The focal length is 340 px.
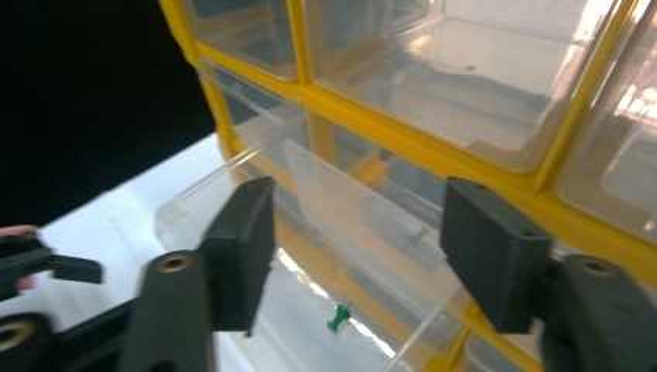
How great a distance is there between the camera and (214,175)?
16.3 centimetres

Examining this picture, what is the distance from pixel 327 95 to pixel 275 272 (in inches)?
8.98

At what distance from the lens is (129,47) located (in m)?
1.006

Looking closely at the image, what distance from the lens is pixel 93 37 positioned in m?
0.942

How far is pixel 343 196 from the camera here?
17.5 centimetres

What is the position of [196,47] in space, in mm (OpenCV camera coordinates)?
(-98, -103, 249)

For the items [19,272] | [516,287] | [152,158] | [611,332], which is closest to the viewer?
[611,332]

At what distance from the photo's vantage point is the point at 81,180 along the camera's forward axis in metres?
1.103

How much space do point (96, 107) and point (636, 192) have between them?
4.126ft

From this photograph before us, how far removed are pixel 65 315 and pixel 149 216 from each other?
5.13 inches

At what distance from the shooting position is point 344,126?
0.547 feet

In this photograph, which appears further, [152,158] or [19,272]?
[152,158]

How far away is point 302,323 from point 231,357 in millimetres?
68

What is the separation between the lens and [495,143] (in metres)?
0.125

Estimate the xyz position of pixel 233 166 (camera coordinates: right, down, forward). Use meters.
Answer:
(-0.047, -0.009, 0.167)

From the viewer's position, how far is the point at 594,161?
97mm

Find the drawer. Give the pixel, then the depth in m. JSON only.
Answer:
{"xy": [192, 210], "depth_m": 0.156}

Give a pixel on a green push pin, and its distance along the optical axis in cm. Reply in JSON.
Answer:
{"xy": [337, 316], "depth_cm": 29.9}

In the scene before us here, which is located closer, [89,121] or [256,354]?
[256,354]
